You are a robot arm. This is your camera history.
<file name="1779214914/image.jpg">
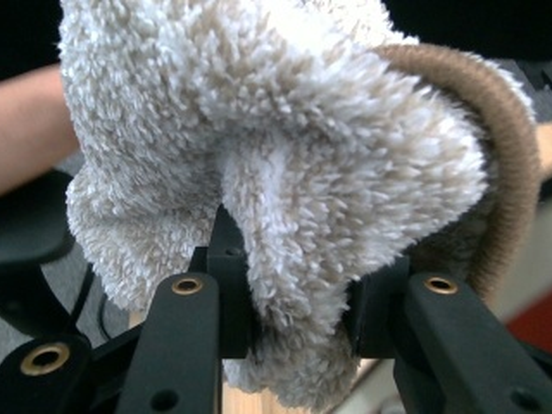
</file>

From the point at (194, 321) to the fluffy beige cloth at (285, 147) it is 36mm.
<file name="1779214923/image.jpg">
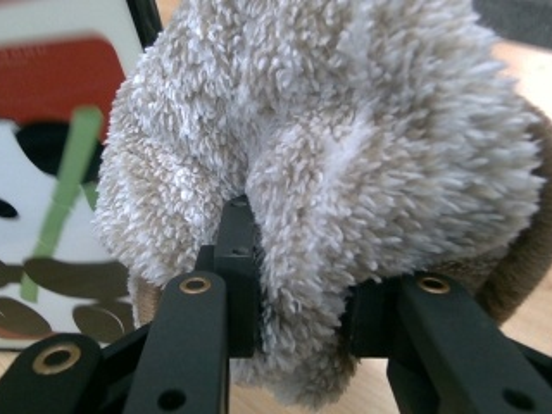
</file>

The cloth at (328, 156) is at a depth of 74mm.
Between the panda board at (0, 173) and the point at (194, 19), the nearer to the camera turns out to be the point at (194, 19).
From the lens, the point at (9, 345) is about 234mm away.
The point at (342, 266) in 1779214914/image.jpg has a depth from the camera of 73mm.
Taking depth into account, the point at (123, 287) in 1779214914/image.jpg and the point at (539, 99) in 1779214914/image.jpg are 1510mm apart.
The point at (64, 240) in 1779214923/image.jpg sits 162mm from the camera.
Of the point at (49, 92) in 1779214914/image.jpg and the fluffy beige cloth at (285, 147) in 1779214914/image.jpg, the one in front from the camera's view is the fluffy beige cloth at (285, 147) in 1779214914/image.jpg.
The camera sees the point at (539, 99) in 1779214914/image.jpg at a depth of 1257mm.
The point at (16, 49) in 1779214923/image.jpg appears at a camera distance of 102mm.
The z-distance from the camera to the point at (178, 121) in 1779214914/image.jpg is 76mm.
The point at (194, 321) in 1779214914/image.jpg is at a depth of 61mm.
